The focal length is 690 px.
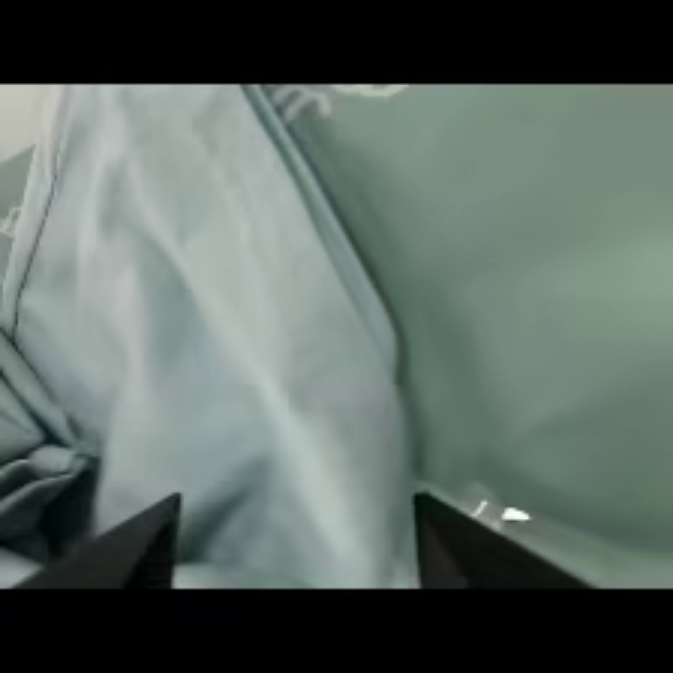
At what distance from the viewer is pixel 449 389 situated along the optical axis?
0.156 metres

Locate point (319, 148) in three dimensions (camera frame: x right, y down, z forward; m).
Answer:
(0.006, -0.049, 0.149)

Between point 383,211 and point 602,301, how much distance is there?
0.157 ft

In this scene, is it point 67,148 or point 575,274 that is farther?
point 67,148

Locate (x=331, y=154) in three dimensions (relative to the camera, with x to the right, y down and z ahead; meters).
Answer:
(0.009, -0.047, 0.147)

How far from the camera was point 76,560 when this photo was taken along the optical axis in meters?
0.145

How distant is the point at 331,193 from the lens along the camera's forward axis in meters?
0.152

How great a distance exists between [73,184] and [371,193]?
11.7cm

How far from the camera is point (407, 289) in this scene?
151 millimetres

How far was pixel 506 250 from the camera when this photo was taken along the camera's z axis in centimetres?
12.8

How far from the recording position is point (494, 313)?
0.449 feet

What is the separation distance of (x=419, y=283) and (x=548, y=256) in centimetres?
3.1

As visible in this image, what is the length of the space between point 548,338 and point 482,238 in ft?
0.074

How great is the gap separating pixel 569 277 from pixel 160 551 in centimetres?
11.3

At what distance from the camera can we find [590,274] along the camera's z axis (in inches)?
4.70

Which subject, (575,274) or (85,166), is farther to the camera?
(85,166)

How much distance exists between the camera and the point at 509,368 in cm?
14.0

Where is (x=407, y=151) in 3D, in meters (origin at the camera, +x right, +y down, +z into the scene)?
(0.022, -0.043, 0.134)

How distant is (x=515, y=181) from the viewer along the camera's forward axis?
120mm

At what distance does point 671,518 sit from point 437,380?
53 mm

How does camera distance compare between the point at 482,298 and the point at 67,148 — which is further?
the point at 67,148
